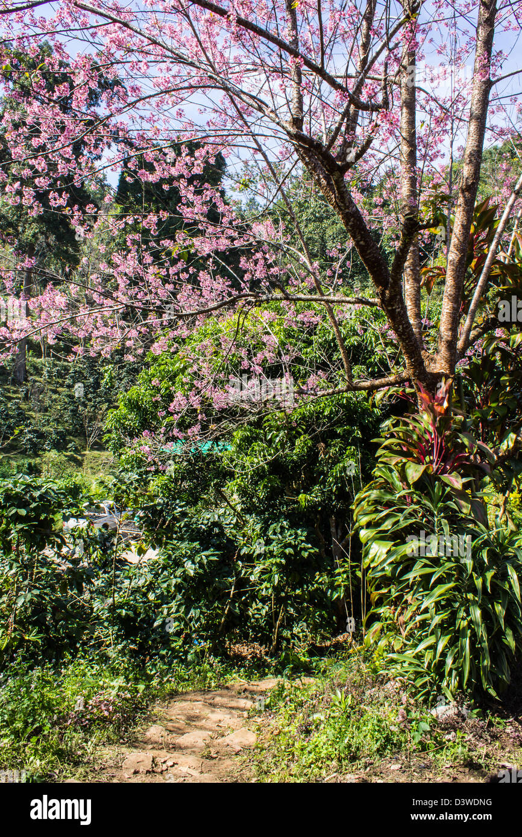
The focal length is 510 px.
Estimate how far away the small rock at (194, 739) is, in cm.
265.2
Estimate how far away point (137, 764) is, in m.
2.338
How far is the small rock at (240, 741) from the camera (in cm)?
269.3
